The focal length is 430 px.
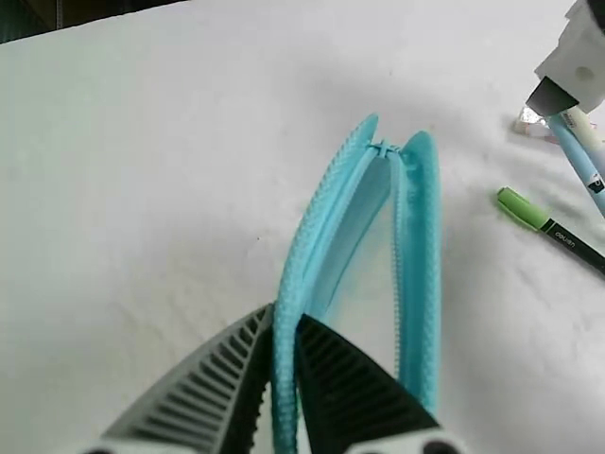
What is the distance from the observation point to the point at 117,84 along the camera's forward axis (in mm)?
417

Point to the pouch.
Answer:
(326, 218)

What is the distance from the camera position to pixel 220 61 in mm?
417

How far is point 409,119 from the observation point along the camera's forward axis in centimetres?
37.6

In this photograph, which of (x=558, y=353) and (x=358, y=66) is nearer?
(x=558, y=353)

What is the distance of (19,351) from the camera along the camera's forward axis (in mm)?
325

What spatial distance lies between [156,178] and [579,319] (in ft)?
1.144

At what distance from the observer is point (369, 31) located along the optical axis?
41.7 centimetres

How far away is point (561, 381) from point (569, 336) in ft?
0.105

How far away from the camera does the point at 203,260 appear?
0.341 meters

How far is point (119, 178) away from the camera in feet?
1.236

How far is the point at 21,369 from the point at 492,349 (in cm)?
34.5

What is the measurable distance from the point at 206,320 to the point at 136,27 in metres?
0.317

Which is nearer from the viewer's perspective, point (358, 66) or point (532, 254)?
point (532, 254)

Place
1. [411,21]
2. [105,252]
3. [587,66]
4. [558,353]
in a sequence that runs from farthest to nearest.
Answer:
1. [411,21]
2. [105,252]
3. [558,353]
4. [587,66]

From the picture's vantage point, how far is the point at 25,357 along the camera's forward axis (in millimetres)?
323

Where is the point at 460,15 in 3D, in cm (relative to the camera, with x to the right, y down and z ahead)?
(15.3, -20.6, 41.5)

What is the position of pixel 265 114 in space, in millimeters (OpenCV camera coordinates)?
(-34, -103, 390)
